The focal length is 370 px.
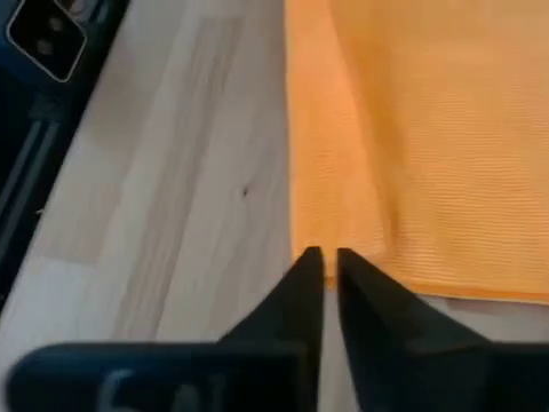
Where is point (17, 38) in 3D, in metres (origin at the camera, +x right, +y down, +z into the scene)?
(-0.144, -0.094, 0.218)

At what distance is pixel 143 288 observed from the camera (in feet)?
0.678

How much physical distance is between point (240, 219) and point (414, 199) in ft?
0.310

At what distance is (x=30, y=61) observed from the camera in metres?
0.225

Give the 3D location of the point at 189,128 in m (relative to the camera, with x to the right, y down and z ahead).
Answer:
(-0.053, -0.048, 0.237)

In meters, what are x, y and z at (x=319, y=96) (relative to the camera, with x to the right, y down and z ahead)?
(0.027, -0.065, 0.220)

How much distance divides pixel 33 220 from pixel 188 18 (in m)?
0.169

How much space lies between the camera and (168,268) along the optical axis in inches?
8.19

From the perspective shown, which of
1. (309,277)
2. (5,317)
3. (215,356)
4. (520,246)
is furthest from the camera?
(5,317)

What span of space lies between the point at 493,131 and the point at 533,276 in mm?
80

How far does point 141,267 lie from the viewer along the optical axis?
8.32 inches

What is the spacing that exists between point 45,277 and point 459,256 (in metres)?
0.226

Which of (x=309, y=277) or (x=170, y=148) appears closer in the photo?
(x=309, y=277)

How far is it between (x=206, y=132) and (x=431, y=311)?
7.62 inches

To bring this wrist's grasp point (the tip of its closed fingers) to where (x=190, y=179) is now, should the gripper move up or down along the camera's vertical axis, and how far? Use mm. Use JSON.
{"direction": "up", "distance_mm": 35}

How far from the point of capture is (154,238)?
215 millimetres

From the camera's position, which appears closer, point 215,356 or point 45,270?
point 215,356

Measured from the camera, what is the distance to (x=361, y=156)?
0.201 meters

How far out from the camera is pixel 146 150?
0.778 ft

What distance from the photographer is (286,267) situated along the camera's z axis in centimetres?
19.5

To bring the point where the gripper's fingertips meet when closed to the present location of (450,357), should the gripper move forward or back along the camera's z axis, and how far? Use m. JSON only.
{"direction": "back", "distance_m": 0.061}

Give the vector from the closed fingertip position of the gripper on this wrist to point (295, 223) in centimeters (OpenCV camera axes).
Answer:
(-0.7, -1.0, 8.8)

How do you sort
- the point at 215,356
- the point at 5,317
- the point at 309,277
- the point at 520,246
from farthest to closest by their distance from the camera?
1. the point at 5,317
2. the point at 520,246
3. the point at 309,277
4. the point at 215,356

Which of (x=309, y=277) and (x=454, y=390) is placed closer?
(x=454, y=390)

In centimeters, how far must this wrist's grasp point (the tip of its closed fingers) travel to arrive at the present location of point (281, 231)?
9.5

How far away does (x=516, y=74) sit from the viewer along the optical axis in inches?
8.03

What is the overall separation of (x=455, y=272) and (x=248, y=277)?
0.340 feet
